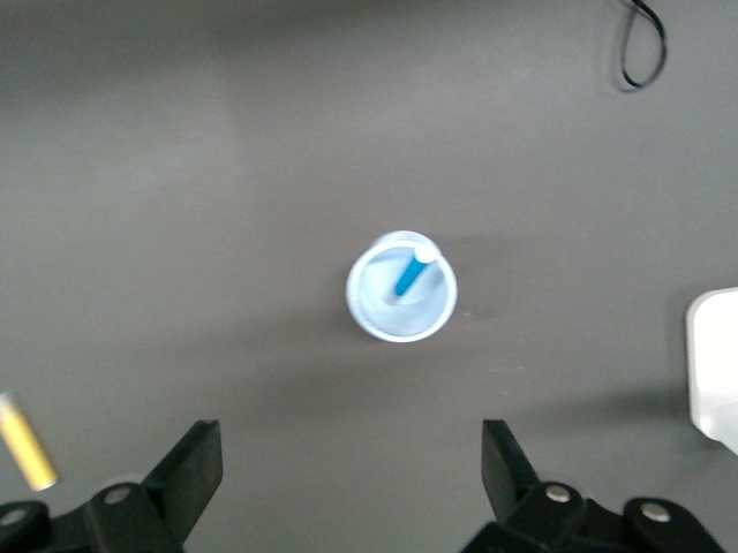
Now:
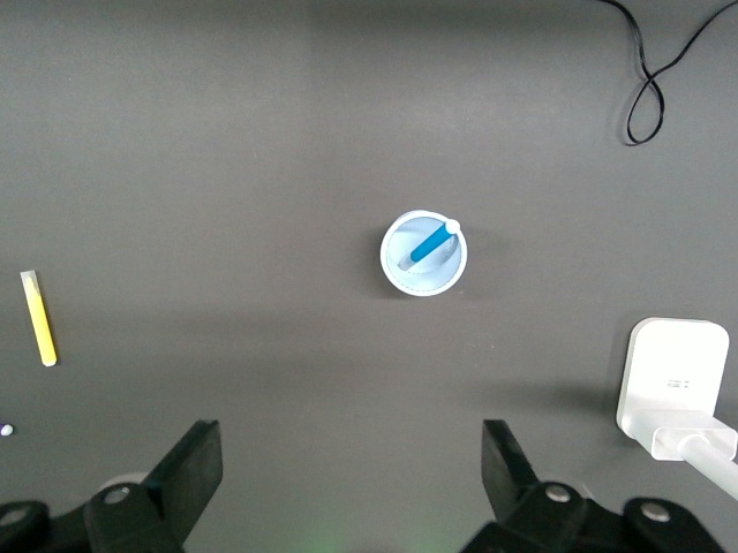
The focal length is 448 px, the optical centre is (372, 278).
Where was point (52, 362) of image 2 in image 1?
[52, 483]
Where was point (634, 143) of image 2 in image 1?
[636, 87]
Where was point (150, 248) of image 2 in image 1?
[114, 341]
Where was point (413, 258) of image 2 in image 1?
[397, 292]
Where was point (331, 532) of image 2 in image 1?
out of view
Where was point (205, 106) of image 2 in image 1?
[129, 175]
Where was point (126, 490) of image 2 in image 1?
on the gripper
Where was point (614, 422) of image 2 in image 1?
[690, 425]
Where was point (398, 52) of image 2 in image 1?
[322, 57]
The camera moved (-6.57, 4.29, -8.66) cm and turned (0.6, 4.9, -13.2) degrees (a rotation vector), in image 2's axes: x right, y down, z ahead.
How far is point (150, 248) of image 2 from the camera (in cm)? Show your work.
In image 1: (114, 341)
Lens distortion: small
With the camera's turn undone = (114, 341) rotated by (-0.6, -4.9, 13.2) degrees = (51, 281)
Disparity in x = 51 - 150 = -99 px
Pixels from centre = 51 - 372 = -321 px
Depth = (focal length * move right - pixels from centre * move ahead) / disparity = (448 * (-6.57) - (-321) * (-8.66)) / (-99) = (-2943.36 - 2779.86) / (-99) = -5723.22 / (-99) = 57.8 cm
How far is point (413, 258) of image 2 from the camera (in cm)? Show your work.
In image 1: (397, 292)
Lens distortion: small
With the camera's turn undone = (397, 292) rotated by (-0.6, -4.9, 13.2) degrees = (355, 298)
Disparity in x = 355 - 413 = -58 px
Pixels from centre = 355 - 372 = -17 px
Depth = (focal length * move right - pixels from centre * move ahead) / disparity = (448 * (-6.57) - (-17) * (-8.66)) / (-58) = (-2943.36 - 147.22) / (-58) = -3090.58 / (-58) = 53.3 cm
